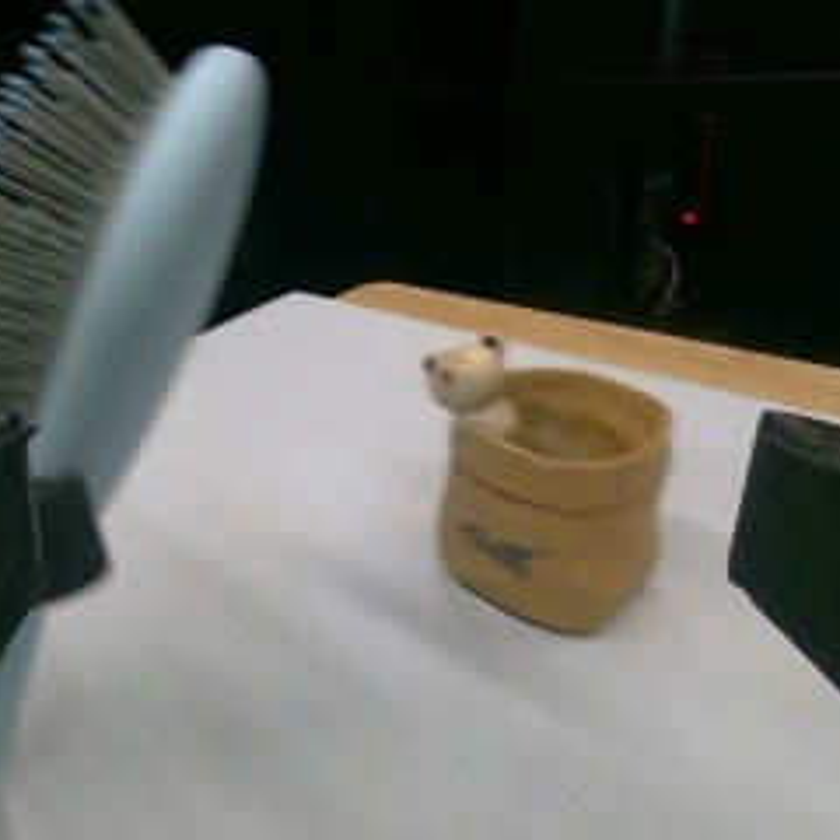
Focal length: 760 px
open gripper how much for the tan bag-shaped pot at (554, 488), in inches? 2.9in
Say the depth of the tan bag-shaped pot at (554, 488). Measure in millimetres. 253mm
